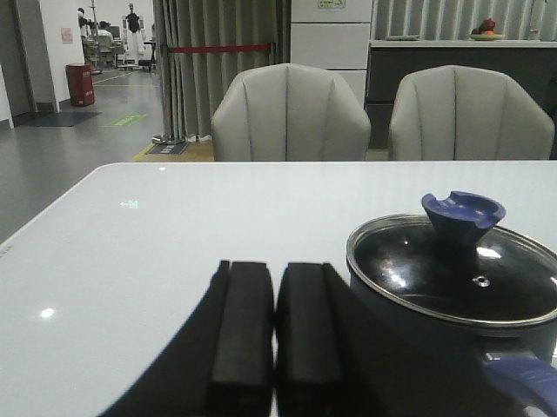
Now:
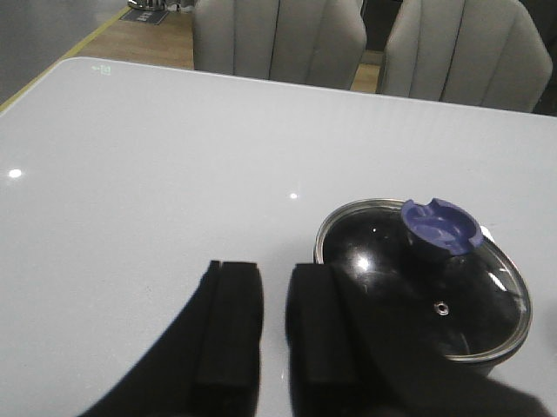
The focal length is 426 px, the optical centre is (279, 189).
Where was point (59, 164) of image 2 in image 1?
[97, 240]
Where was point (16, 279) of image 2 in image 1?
[59, 332]
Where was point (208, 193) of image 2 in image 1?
[237, 249]
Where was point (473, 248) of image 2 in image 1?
[497, 219]
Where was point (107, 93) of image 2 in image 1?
[139, 185]
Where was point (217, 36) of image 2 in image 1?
[234, 140]
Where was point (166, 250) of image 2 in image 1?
hidden
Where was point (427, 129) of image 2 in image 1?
[442, 182]
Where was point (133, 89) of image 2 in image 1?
[162, 179]
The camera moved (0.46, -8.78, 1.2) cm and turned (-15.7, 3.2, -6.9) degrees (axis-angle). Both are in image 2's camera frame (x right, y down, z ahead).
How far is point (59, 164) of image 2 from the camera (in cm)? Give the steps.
Match in image 1: (97, 240)
Lens distortion: small
With the camera's turn undone = (97, 240) rotated by (15.7, -3.2, 6.9) degrees = (68, 98)
Disparity in y = 98 − 164 = -66 px
Pixels from centre = 98 − 189 = -91 px
Depth = (focal length × move down − pixels from centre × move ahead) ÷ disparity = (426 × (-8.78) − (-91) × 1.2) ÷ (-66) = (-3740.28 − (-109.2)) ÷ (-66) = -3631.08 ÷ (-66) = 55.0 cm
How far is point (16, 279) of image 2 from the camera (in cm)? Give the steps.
Match in image 1: (59, 332)
Lens distortion: small
With the camera's turn undone = (59, 332) rotated by (15.7, -3.2, 6.9) degrees = (30, 185)
Disparity in y = 185 − 279 = -94 px
Pixels from centre = 185 − 189 = -4 px
Depth = (focal length × move down − pixels from centre × move ahead) ÷ disparity = (426 × (-8.78) − (-4) × 1.2) ÷ (-94) = (-3740.28 − (-4.8)) ÷ (-94) = -3735.48 ÷ (-94) = 39.7 cm
